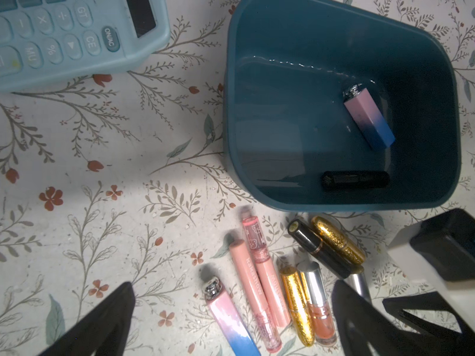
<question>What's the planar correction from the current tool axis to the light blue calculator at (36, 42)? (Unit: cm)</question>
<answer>It's 14.6 centimetres left and 10.6 centimetres up.</answer>
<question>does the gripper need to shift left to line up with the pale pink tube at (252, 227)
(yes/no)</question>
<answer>no</answer>
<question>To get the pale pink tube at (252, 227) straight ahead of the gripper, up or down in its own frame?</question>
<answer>Shift down.</answer>
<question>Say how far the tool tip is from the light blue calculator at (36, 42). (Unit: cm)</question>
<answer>21.3 centimetres, roughly.</answer>
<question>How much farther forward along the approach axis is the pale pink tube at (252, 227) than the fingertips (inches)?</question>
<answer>Still 3.5 inches.</answer>
